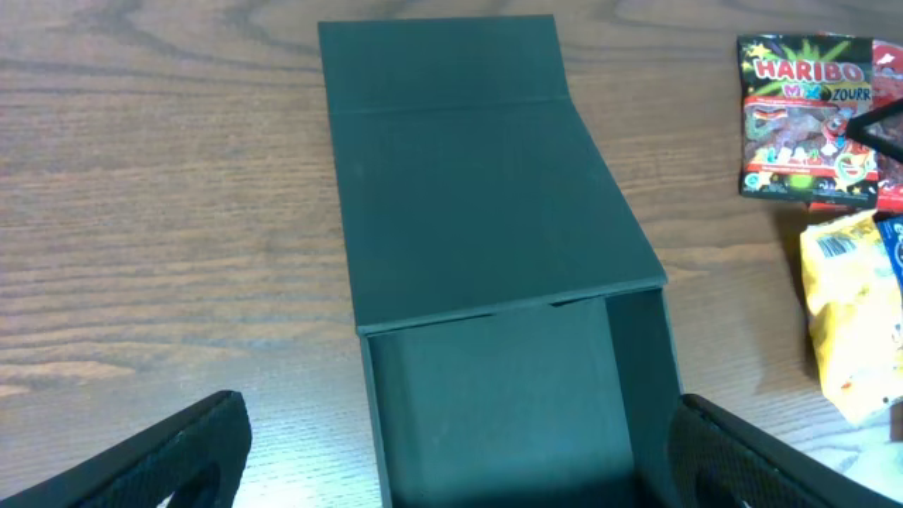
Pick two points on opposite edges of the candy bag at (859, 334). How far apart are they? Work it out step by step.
True size ≈ 16.2 cm
Opposite edges: (836, 220), (876, 413)
Size in pixels = √((876 - 836)² + (413 - 220)²) = 197 px
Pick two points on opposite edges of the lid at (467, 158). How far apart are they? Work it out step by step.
True size ≈ 20.0 cm
Opposite edges: (337, 179), (591, 140)
Size in pixels = √((591 - 337)² + (179 - 140)²) = 257 px
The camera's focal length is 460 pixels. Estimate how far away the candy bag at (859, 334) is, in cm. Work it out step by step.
Depth = focal length · true size / size in pixels = 460 · 16.2 / 197 = 37.8 cm
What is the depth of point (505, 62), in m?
0.384
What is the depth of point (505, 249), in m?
0.290
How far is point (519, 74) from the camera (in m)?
0.385
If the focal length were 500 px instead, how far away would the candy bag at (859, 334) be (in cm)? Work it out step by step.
Depth = focal length · true size / size in pixels = 500 · 16.2 / 197 = 41.1 cm
